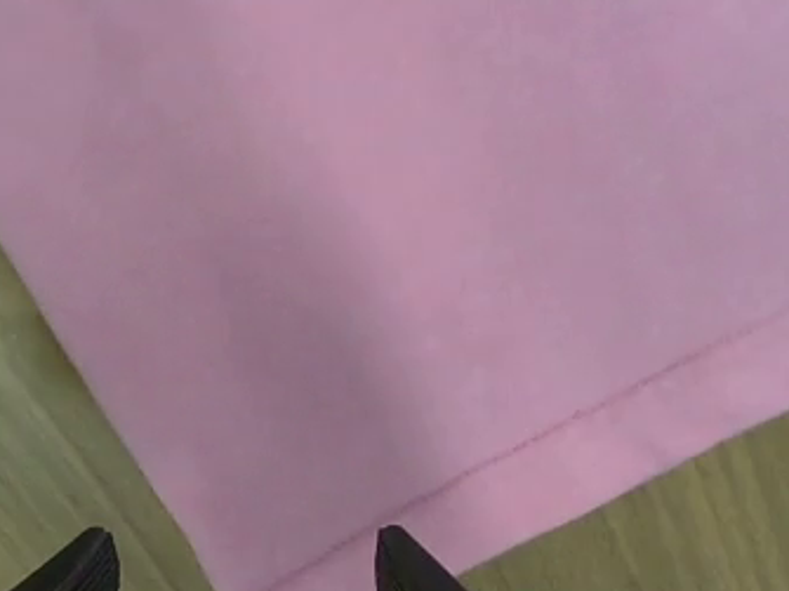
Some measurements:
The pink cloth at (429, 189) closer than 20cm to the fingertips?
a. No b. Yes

b

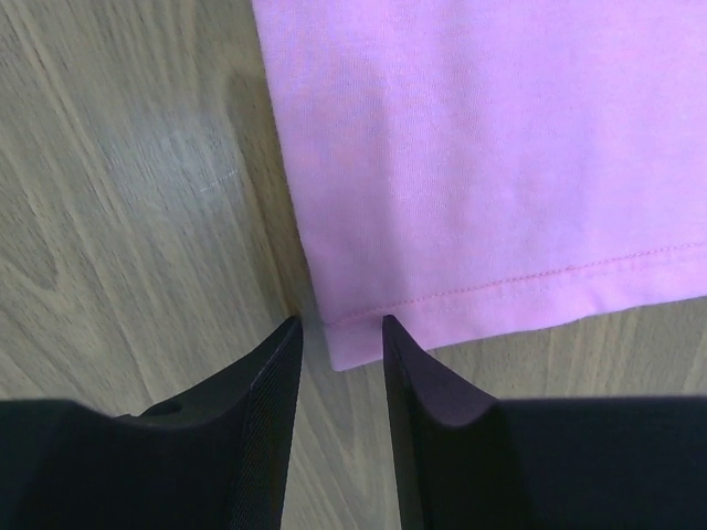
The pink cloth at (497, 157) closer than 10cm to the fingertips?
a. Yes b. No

a

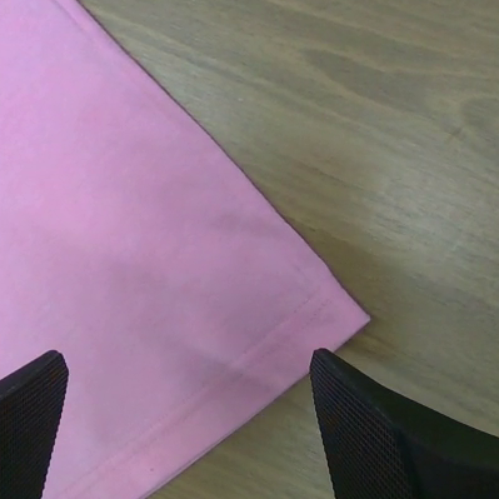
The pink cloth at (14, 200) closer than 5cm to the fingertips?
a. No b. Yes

a

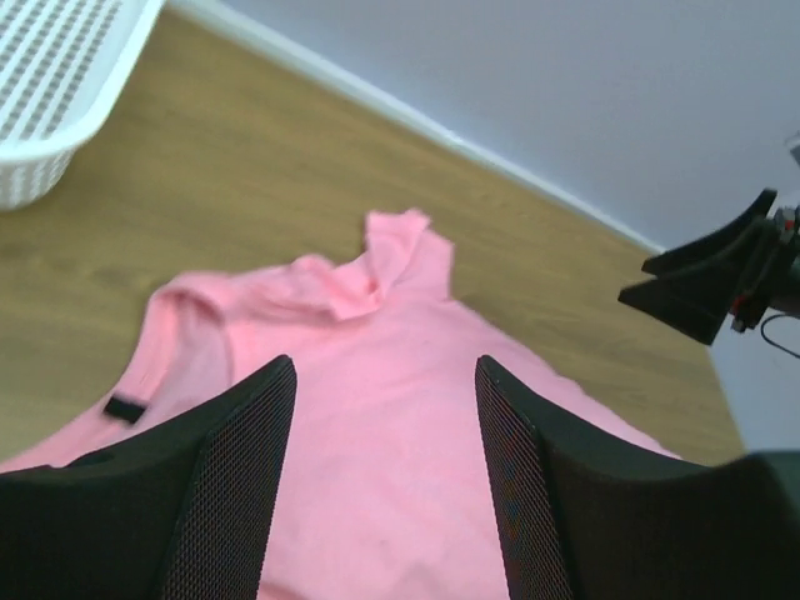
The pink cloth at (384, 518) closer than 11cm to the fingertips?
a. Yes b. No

b

